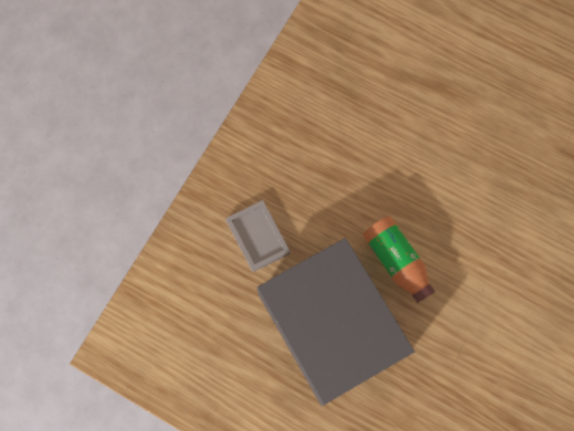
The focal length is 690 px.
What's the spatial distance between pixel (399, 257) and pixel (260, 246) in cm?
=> 19.8 cm.
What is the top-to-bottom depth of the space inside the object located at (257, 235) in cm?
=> 0.8 cm.
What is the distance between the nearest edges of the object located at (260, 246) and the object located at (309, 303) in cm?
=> 3.1 cm.
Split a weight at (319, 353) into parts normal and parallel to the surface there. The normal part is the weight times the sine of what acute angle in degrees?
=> 90°.
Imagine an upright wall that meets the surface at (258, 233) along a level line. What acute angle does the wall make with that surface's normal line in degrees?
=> 0°.
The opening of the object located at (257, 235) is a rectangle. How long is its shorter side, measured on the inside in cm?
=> 4.7 cm.
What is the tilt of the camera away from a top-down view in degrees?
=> 17°.
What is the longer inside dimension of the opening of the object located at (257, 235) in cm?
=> 7.4 cm.
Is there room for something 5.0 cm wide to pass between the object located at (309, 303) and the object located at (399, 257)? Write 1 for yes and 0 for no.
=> 0
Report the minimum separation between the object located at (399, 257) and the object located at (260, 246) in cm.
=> 10.6 cm.
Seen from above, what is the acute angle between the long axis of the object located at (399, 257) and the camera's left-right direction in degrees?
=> 57°.
